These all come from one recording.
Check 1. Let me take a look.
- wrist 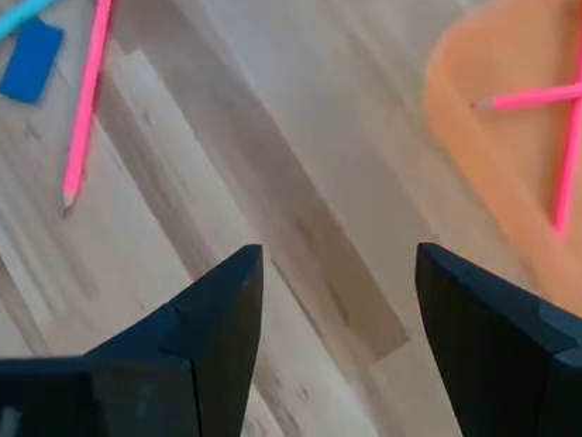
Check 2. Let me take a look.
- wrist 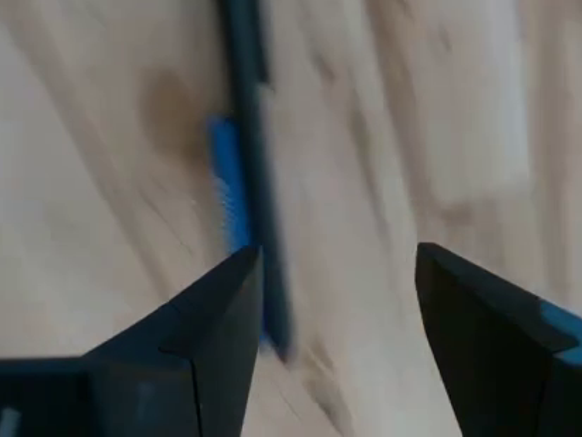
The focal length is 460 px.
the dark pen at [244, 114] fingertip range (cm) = 5
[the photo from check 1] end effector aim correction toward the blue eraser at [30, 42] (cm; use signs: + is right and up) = -18, +4
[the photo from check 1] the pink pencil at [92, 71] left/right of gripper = left
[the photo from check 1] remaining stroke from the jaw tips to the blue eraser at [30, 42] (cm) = 19
